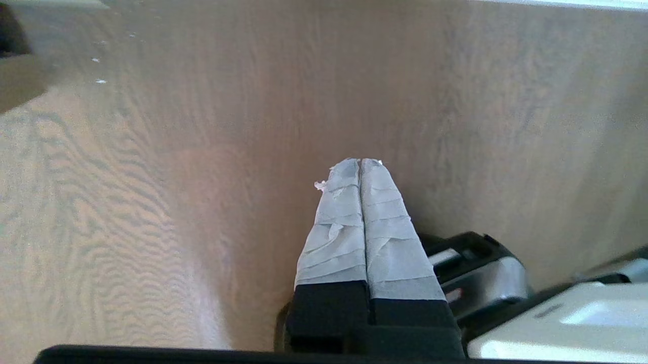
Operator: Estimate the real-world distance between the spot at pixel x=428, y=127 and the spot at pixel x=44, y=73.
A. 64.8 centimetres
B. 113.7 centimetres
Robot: A. 64.8 centimetres
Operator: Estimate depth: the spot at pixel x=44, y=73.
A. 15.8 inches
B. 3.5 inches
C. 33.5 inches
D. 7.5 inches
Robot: A. 15.8 inches
